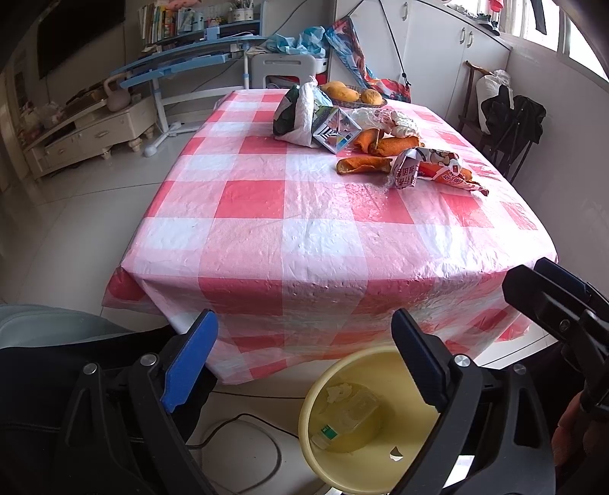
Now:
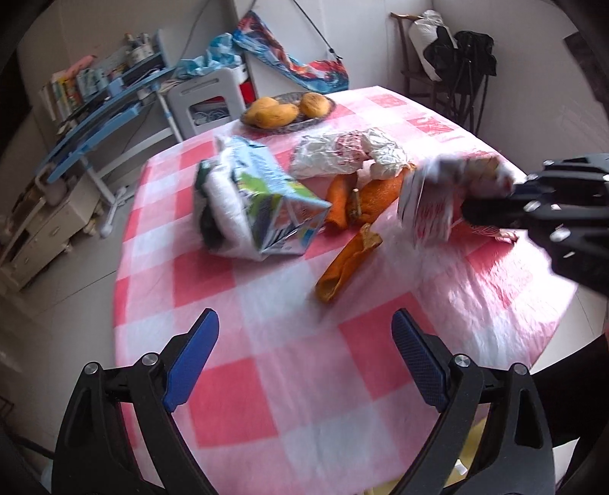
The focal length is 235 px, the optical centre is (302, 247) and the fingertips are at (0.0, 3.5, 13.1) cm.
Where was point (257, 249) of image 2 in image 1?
[312, 132]
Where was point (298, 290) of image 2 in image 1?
[325, 165]
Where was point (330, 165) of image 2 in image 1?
[368, 119]
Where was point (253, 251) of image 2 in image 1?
[308, 134]
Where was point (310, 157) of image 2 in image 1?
[357, 113]
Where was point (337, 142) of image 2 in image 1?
[377, 110]
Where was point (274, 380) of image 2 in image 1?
[293, 193]
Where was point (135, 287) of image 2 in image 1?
[209, 142]
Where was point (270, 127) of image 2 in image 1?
[336, 99]
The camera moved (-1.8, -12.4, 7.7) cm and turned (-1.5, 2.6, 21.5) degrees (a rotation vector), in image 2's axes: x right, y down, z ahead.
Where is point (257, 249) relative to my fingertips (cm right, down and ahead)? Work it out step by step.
Same point in image 1: (312, 132)
Lens distortion: too large to triangulate
Estimated depth: about 15.5 cm
Right of the camera = (x - centre x) * depth / focal length = (257 - 302) * 15.5 / 235 = -3.0 cm
Down from the camera = (y - centre y) * depth / focal length = (249 - 247) * 15.5 / 235 = 0.1 cm
Offset = (right, down, depth) - fingertips = (-3.0, 0.1, 15.5) - (0.0, 3.5, 13.1) = (-3.0, -3.4, 2.4) cm
Is that point where the fingertips would close? no
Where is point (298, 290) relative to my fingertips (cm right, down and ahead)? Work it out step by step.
Same point in image 1: (325, 165)
Lens distortion: small
Corrected for the turn = (325, 165) rotated by (1.5, -2.6, -21.5) degrees = (282, 157)
Parallax in y = 157 - 290 = -133 px
Pixels from centre = 157 - 247 = -90 px
Depth = (focal length * move down - pixels from centre * move ahead) / parallax = (235 * (-12.4) - (-90) * 7.7) / (-133) = (-2914 - (-693)) / (-133) = -2221 / (-133) = 16.7 cm
Right of the camera = (x - centre x) * depth / focal length = (298 - 302) * 16.7 / 235 = -0.3 cm
Down from the camera = (y - centre y) * depth / focal length = (290 - 247) * 16.7 / 235 = 3.1 cm
Offset = (right, down, depth) - fingertips = (-0.3, 3.1, 16.7) - (0.0, 3.5, 13.1) = (-0.3, -0.4, 3.6) cm
Is that point where the fingertips would close? no
